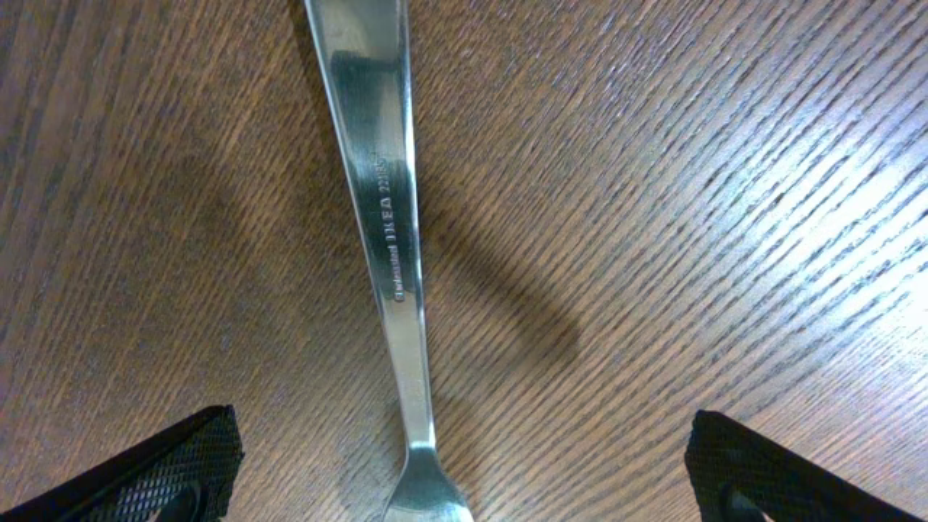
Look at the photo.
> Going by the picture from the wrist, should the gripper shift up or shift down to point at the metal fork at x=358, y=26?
up
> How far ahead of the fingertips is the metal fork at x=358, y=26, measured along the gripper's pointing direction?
2.7 cm
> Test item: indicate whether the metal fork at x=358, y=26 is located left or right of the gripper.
left
